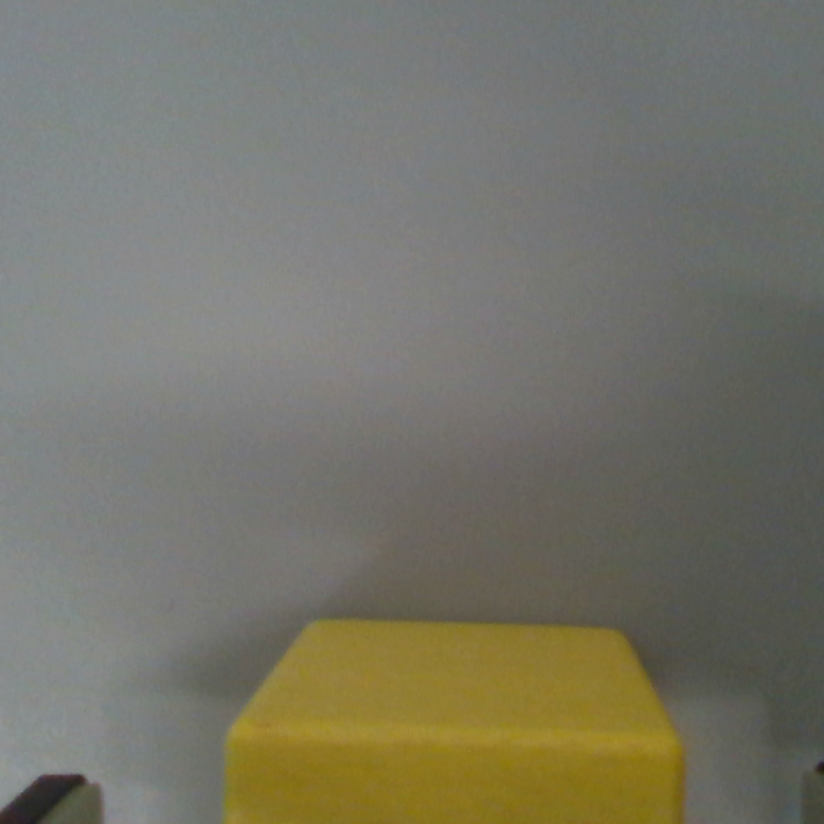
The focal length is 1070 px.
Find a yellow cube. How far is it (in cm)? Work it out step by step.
Position in the image: (385, 722)
Edge pixels: (236, 722), (668, 722)
Size in pixels = 668 - 236 = 432 px
Actual size ≈ 4.3 cm
Depth = focal length × actual size / size in pixels = 1070 × 4.3 / 432 = 10.7 cm
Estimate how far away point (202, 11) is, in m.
0.139
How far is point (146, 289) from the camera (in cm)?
14.3
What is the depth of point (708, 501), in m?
0.144
